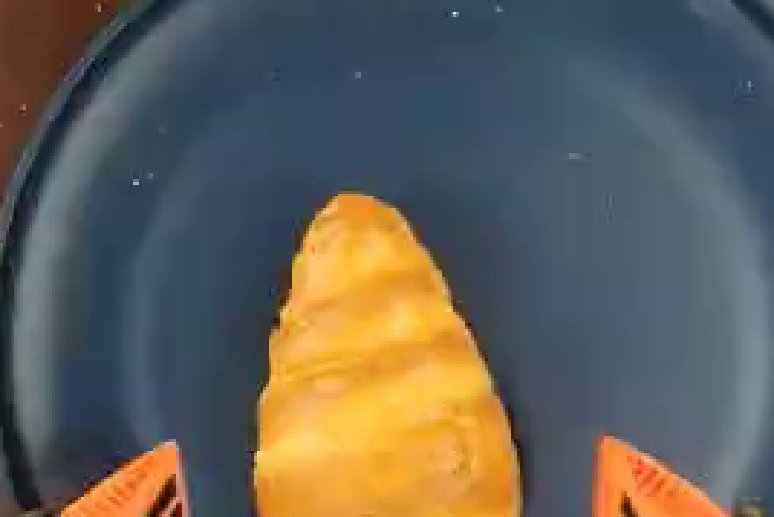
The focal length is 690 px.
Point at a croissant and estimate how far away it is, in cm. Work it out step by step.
Pixel: (382, 472)
Edges: (255, 462), (515, 462)
Size in pixels = 515 − 255 = 260 px
Physical size ≈ 6.6 cm
Distance = focal length × physical size / size in pixels = 690 × 6.6 / 260 = 17.5 cm
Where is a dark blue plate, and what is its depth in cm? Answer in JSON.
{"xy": [639, 183], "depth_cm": 20.0}
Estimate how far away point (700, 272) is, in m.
0.201
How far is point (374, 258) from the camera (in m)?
0.173
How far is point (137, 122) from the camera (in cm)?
19.5
